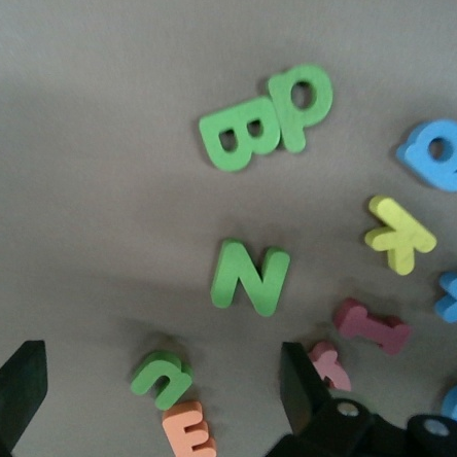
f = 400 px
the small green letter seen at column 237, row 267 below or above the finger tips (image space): Above.
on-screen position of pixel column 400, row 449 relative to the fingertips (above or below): Below.
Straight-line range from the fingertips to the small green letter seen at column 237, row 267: 5.1 cm.
